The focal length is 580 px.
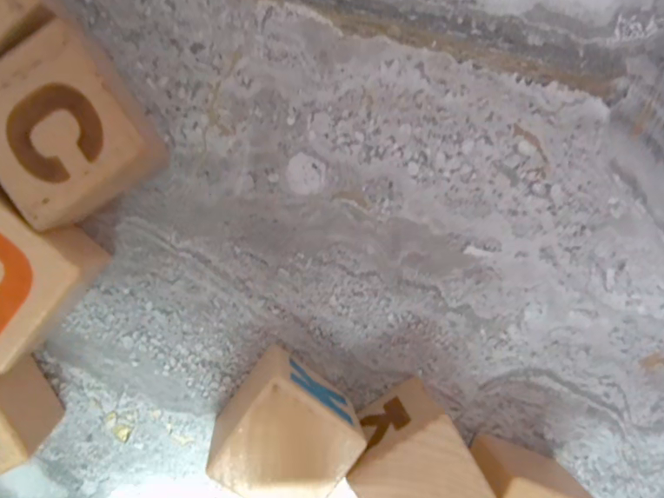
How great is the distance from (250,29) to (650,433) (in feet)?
0.54

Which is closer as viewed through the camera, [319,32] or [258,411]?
[258,411]

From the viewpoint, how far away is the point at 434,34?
16.2 centimetres

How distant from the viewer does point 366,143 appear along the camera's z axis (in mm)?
162

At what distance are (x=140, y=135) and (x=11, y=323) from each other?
0.05 metres

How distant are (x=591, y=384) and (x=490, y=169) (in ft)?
0.23

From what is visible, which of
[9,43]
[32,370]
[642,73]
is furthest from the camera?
[642,73]

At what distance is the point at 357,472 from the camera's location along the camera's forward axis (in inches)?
5.52

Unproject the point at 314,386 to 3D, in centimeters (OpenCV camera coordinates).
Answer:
(-0.5, 3.4, 14.9)

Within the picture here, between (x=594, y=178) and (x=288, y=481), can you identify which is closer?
(x=288, y=481)

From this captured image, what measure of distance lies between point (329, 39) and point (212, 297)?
70 mm

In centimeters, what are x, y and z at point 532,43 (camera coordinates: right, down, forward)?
(5.3, -5.0, 16.5)

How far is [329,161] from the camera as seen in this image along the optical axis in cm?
16.1

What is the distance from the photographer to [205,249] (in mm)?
160

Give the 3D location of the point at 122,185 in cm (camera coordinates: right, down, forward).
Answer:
(-5.0, -1.3, 14.2)

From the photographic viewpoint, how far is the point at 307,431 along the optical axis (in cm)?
13.7

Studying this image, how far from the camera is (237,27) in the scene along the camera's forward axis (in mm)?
156

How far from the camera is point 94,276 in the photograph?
14.7cm

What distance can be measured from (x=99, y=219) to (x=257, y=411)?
6.4cm

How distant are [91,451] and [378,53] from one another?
129 millimetres

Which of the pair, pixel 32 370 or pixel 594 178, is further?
pixel 594 178

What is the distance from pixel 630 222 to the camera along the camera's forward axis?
17.4 cm

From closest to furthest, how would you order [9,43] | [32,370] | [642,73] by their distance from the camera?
[9,43], [32,370], [642,73]
